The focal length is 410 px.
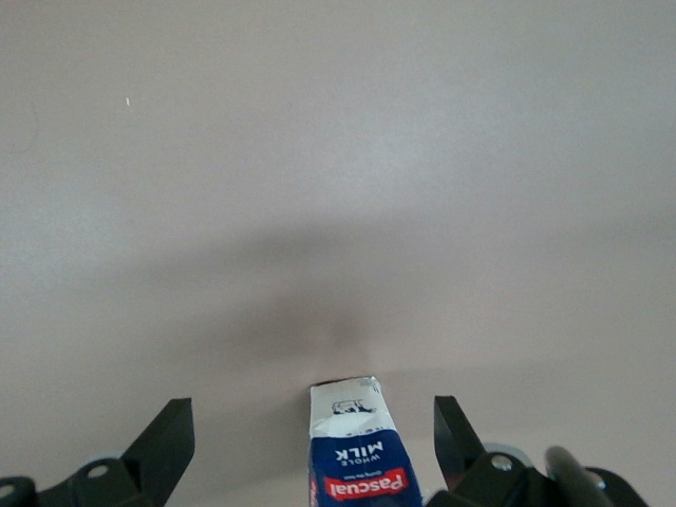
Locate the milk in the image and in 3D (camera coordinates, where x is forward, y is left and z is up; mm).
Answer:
(359, 454), at (294, -14, -144)

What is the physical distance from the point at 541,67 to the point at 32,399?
62.8 centimetres

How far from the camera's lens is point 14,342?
42.8 centimetres

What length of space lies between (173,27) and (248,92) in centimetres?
9.2

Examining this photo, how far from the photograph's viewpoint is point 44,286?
1.381 ft

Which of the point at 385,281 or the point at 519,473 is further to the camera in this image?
the point at 385,281

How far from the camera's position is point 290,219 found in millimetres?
412

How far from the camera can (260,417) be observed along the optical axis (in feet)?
1.45

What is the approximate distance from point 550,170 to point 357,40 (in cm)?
22.9

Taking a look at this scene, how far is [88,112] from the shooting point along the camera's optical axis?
1.306 feet

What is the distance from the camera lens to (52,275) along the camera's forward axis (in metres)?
0.42

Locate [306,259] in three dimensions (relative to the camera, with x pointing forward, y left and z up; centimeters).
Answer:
(41.8, 3.4, -0.4)

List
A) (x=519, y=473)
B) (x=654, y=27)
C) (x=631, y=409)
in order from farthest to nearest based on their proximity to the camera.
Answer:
(x=631, y=409) → (x=654, y=27) → (x=519, y=473)

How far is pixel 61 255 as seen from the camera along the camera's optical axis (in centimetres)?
41.7

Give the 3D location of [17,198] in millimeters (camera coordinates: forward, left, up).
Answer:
(409, 326, 58)

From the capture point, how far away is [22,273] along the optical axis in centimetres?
41.9

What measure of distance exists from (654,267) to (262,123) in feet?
1.40

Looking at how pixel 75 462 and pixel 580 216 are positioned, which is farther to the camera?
pixel 75 462
